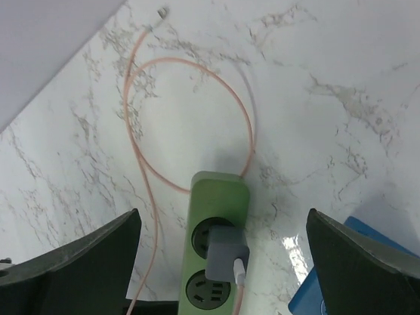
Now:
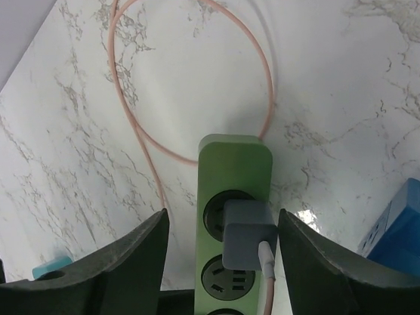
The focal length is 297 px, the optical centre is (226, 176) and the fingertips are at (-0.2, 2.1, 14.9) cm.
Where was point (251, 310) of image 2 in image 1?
out of view
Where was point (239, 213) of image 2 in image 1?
[221, 236]
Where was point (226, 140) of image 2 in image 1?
[214, 177]
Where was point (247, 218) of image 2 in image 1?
[225, 238]
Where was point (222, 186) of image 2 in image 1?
[208, 213]
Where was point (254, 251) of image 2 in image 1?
[230, 266]
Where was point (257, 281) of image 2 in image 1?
[231, 294]
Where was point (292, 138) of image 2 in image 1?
[265, 179]
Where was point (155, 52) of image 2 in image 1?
[161, 99]
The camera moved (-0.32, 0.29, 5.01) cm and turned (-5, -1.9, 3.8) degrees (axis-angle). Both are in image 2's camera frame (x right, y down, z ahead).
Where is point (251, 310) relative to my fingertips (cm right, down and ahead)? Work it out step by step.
Same point in image 1: out of view, so can't triangulate
Depth: about 20.8 cm
Right of the camera = (x - centre x) * depth / focal length = (251 - 226) * 20.8 / 297 = 1.8 cm
Down from the camera = (y - centre y) * depth / focal length = (310 - 176) * 20.8 / 297 = 9.4 cm
Offset = (right, down, depth) - fingertips = (1.8, 9.4, 20.8) - (-0.2, 2.1, 14.9) = (2.0, 7.3, 5.9) cm
Between the fingers? no
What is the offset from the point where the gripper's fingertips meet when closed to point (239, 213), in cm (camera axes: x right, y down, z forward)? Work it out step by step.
Same point in image 1: (221, 236)
Lens distortion: small
Without the rotation = (221, 236) rotated by (5, 1.9, -3.8) degrees = (234, 209)
Shift in x = 234 - 239 = -5 px, too small to triangulate
Depth: about 16.2 cm
Right of the camera = (x - centre x) * depth / focal length = (239 - 226) * 16.2 / 297 = 0.7 cm
Down from the camera = (y - centre y) * depth / focal length = (213 - 176) * 16.2 / 297 = 2.0 cm
Offset = (right, down, depth) - fingertips = (0.7, 2.0, 16.2) - (-0.2, 2.1, 14.9) = (0.9, -0.1, 1.3) cm
Between the fingers? maybe
